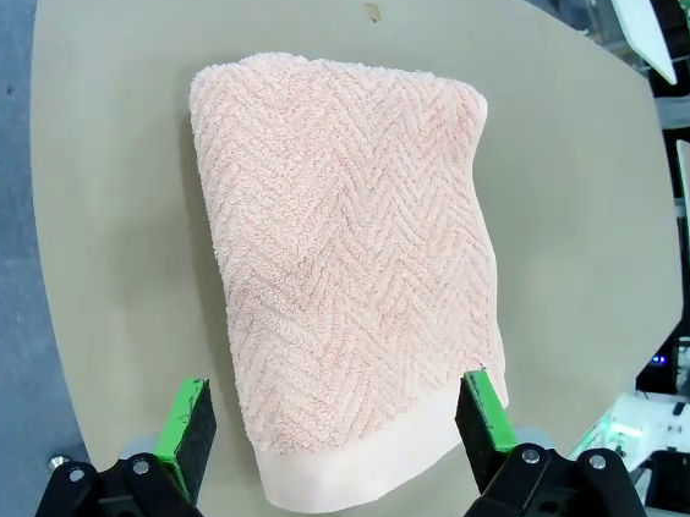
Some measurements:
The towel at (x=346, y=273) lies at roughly 24 centimeters from the camera.
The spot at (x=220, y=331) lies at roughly 25 centimeters from the camera.
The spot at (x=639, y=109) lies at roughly 76 centimeters from the camera.
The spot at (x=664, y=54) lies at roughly 112 centimeters from the camera.
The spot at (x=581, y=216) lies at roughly 52 centimeters from the camera.
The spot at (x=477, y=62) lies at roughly 41 centimeters from the camera.
